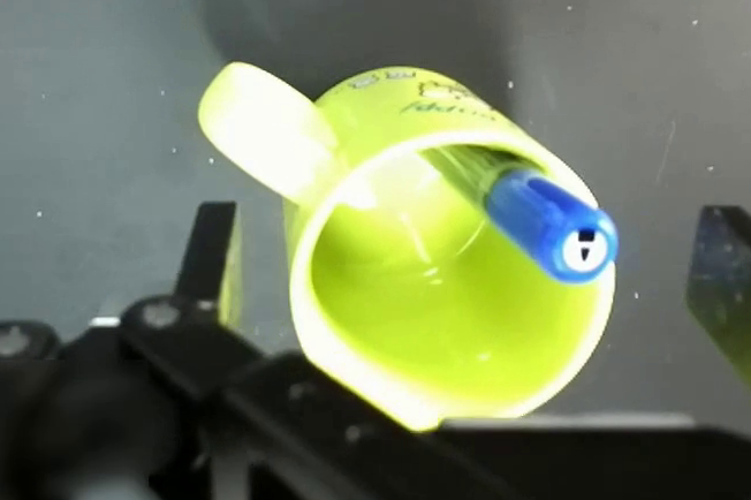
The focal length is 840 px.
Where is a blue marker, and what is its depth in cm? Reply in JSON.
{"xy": [562, 232], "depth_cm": 20.7}
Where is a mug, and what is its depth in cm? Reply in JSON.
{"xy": [439, 324], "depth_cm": 27.8}
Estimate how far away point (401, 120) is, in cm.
22.8
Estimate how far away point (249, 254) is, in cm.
31.7
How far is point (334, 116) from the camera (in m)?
0.265
